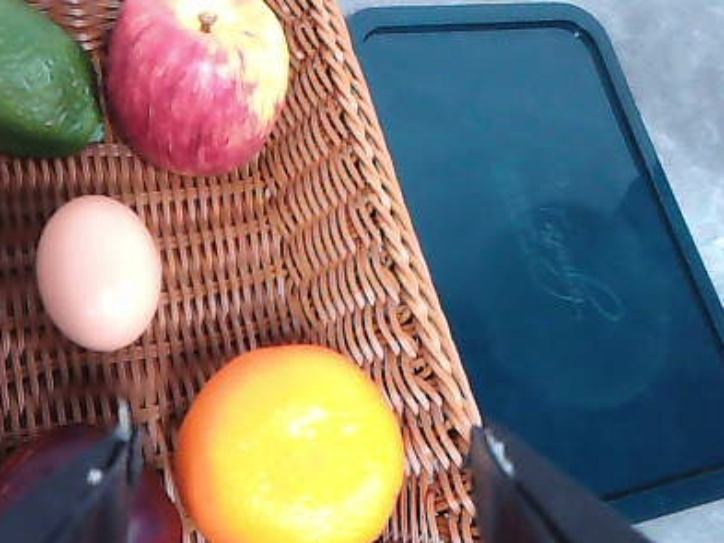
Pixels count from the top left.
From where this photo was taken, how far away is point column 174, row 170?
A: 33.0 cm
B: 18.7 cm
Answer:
A: 33.0 cm
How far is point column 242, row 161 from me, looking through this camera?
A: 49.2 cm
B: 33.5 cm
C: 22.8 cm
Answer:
B: 33.5 cm
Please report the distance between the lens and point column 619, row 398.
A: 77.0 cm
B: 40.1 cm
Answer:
B: 40.1 cm
